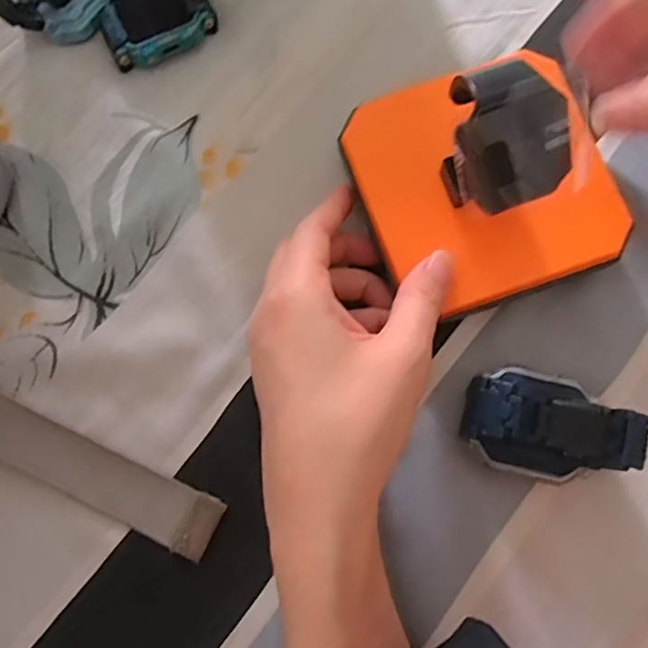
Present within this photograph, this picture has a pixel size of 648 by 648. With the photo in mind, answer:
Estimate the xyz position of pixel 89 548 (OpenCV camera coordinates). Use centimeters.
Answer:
(-9.7, 9.3, 24.9)

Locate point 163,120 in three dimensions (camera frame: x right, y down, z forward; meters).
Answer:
(-0.078, -0.099, 0.289)

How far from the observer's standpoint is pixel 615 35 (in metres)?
0.248

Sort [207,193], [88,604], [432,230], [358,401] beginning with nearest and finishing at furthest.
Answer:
[358,401]
[432,230]
[207,193]
[88,604]

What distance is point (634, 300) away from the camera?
0.266 metres

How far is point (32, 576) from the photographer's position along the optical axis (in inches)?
9.83

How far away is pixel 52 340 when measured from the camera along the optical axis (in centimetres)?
26.5

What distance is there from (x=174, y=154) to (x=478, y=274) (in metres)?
0.153

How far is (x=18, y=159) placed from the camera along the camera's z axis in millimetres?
286

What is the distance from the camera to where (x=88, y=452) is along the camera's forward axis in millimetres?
257

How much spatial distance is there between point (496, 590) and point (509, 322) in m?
0.113

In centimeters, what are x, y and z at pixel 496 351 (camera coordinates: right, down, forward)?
(7.7, 1.2, 26.4)

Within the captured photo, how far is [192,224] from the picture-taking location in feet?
0.900

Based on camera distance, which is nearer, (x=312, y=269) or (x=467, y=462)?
(x=312, y=269)

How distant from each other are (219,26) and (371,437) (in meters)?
0.225

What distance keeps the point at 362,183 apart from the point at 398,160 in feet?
0.060

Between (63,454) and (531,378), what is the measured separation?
0.661 feet

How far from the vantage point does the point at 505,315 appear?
0.871 ft

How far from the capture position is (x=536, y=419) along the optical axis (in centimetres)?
23.9

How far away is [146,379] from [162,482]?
4.5 cm

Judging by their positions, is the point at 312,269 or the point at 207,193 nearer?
the point at 312,269

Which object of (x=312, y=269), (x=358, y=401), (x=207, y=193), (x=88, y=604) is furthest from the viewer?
(x=88, y=604)

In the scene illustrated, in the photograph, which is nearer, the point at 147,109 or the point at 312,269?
the point at 312,269
